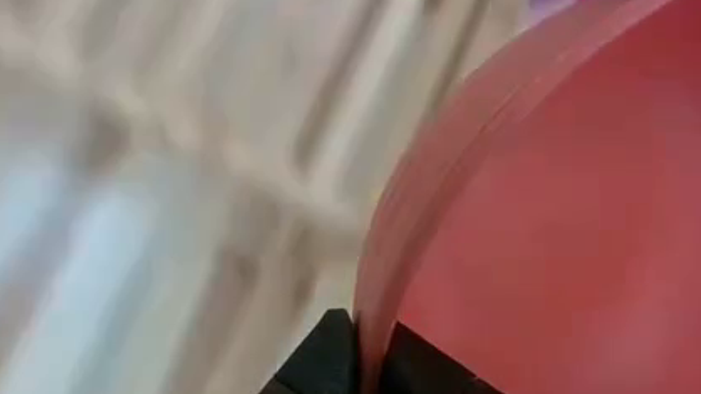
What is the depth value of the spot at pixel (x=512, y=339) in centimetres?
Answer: 13.4
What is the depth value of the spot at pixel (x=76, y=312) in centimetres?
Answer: 31.0
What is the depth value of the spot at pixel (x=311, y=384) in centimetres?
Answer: 7.0
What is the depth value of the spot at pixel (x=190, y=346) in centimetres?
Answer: 32.5
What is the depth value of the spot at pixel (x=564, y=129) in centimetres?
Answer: 11.9
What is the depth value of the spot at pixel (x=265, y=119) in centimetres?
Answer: 34.6
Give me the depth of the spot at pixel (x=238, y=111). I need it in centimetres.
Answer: 34.3
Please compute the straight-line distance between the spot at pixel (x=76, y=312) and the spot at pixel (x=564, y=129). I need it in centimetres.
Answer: 29.6
